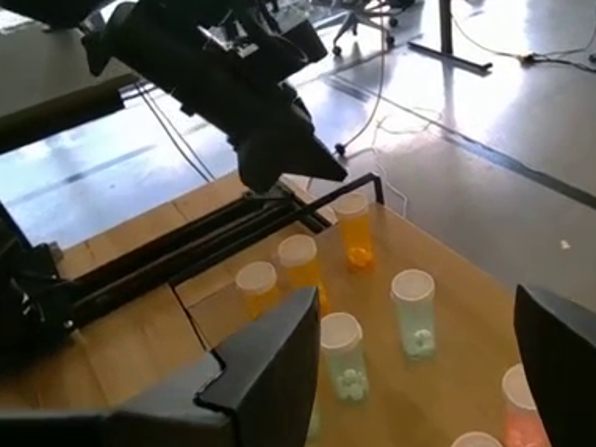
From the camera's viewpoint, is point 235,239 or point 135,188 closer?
point 235,239

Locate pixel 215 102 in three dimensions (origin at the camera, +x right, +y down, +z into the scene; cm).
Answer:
(-6.2, -9.3, 40.2)

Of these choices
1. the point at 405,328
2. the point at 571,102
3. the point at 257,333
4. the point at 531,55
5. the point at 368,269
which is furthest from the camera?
the point at 531,55

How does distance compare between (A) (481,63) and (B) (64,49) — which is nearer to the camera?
(B) (64,49)

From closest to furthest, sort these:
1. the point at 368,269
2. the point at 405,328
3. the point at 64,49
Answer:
the point at 405,328 < the point at 368,269 < the point at 64,49

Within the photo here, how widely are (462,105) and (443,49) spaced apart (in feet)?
2.308

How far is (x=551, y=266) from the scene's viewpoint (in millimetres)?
1628

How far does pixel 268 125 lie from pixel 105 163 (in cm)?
275.7

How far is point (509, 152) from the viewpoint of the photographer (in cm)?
220.3

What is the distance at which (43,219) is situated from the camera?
2.603 metres

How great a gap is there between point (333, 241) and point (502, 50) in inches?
123.10

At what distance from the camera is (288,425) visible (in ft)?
0.263

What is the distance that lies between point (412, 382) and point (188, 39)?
0.977 feet

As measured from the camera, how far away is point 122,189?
8.777ft

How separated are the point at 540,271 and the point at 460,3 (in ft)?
9.890

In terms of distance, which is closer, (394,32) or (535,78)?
(535,78)

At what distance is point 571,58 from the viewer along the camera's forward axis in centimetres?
283.2

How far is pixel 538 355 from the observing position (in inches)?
3.47

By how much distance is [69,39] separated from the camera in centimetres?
120.0

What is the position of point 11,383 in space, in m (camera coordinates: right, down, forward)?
(-0.312, 0.177, 0.615)

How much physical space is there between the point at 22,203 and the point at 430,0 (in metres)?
3.236

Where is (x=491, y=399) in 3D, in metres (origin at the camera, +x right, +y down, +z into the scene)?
(0.120, 0.109, 0.300)

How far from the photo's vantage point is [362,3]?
3.511 meters
